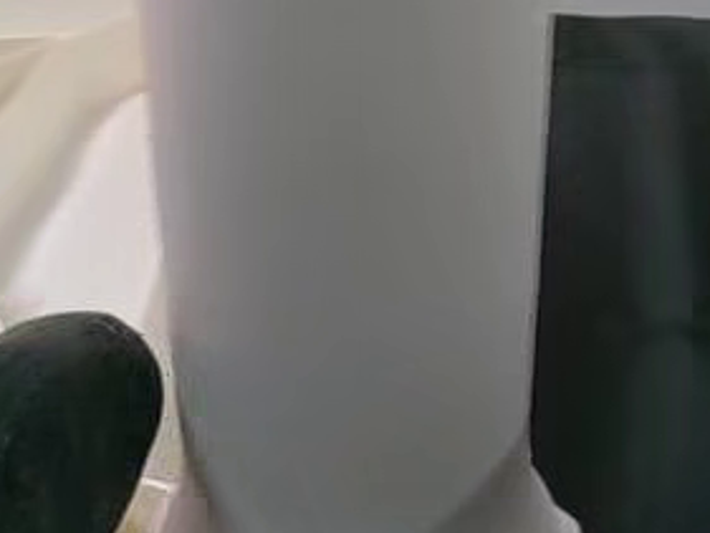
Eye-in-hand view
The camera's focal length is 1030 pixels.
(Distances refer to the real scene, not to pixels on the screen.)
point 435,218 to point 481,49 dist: 0.5 inches
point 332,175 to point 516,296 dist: 0.9 inches
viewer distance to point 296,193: 3.0 inches
